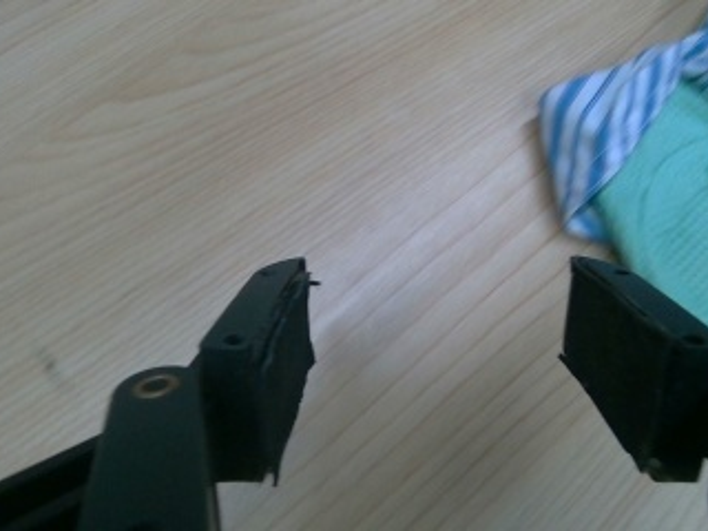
Camera distance of the spot at pixel (228, 423), in cm? Round it. Digits only. 7
Camera distance of the spot at pixel (498, 91), in cm? Round it. Digits only. 17
Camera distance of the spot at pixel (569, 348), in cm? Round it. Digits only. 10
Camera distance of the spot at pixel (408, 144), in cm? Round it. Digits only. 16
